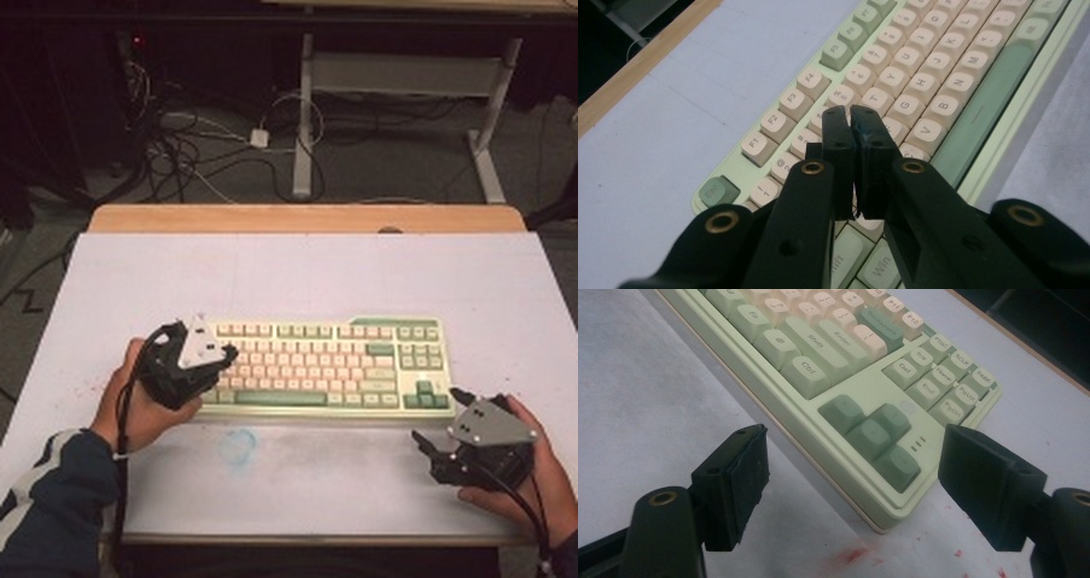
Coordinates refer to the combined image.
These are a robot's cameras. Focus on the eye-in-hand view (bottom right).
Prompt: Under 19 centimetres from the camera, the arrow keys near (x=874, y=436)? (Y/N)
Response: Y

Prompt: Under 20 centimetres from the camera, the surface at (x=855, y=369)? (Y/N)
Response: Y

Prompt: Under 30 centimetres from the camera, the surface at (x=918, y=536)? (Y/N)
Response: Y

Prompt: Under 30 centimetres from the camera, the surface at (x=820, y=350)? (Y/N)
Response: Y

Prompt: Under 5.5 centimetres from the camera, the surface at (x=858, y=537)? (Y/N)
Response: N

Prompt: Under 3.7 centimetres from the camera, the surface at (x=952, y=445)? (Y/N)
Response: N

